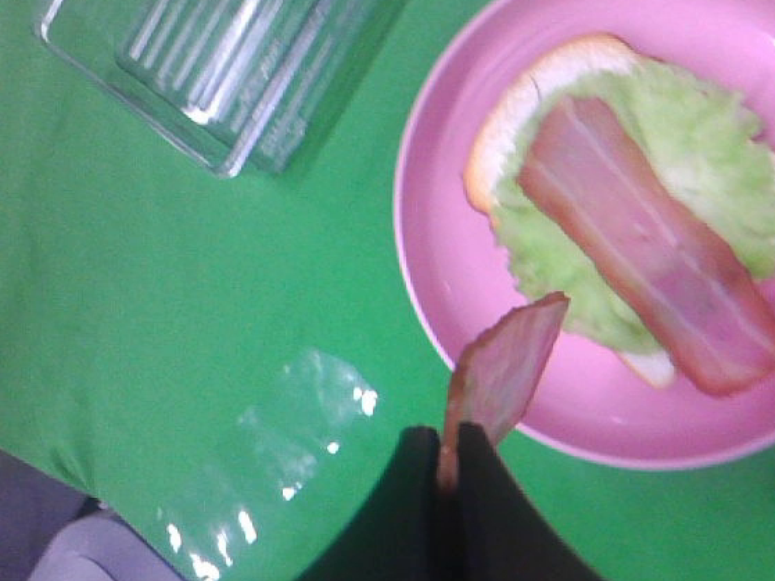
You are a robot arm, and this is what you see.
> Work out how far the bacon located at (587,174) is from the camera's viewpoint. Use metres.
It's 0.296 metres away.
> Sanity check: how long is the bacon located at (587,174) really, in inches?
Approximately 5.4 inches.
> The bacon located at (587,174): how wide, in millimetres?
roughly 43 millimetres
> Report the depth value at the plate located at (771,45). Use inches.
Estimated at 11.5 inches.
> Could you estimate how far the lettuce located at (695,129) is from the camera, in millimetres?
I'd estimate 285 millimetres.
